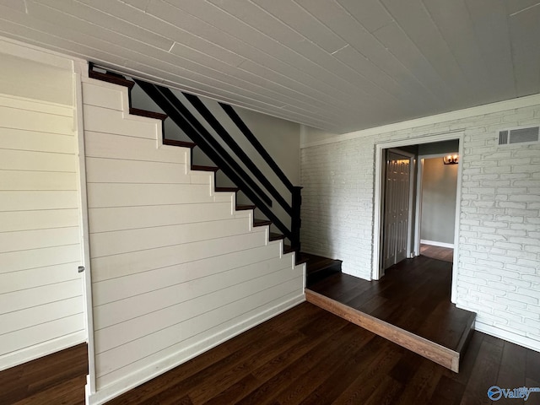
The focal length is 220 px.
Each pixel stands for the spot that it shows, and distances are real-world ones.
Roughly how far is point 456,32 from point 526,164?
1.83 metres

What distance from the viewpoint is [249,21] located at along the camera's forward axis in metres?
1.16

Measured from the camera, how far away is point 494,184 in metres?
2.33

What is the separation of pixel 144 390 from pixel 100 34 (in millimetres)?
2494

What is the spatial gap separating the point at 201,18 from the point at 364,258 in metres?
3.52

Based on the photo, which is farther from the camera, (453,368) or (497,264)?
(497,264)

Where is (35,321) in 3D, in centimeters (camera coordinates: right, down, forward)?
(-220, 112, 204)

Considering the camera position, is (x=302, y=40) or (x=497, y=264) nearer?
(x=302, y=40)

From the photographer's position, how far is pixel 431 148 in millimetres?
4410

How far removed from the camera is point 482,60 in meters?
1.53

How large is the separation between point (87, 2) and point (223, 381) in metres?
2.60

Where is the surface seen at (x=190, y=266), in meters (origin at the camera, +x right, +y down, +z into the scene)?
(-0.73, 0.59, 2.00)

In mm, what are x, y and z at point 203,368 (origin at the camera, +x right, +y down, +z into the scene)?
(-592, 1482, 1945)

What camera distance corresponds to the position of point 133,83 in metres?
1.68

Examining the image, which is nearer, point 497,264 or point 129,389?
point 129,389

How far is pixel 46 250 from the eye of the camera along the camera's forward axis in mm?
2082

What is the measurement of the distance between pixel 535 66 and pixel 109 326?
3.69m

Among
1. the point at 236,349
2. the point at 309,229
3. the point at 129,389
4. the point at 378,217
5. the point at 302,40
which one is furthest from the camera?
the point at 309,229

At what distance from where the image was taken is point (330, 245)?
3902 millimetres

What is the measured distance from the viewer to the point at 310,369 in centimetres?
194

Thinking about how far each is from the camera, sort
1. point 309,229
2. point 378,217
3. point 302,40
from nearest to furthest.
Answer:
point 302,40 < point 378,217 < point 309,229

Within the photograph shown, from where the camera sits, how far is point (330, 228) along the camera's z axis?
3891 mm

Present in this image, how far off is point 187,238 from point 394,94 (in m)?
2.37
